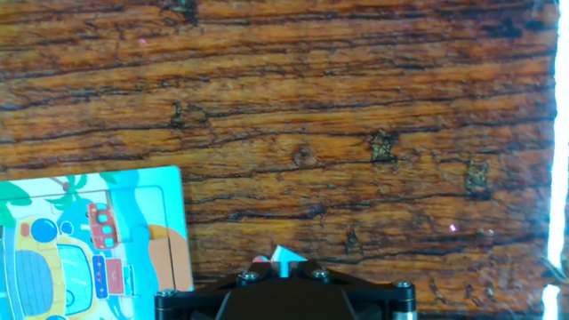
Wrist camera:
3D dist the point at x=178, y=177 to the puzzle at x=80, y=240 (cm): 9
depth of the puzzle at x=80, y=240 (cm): 30
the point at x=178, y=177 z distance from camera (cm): 30
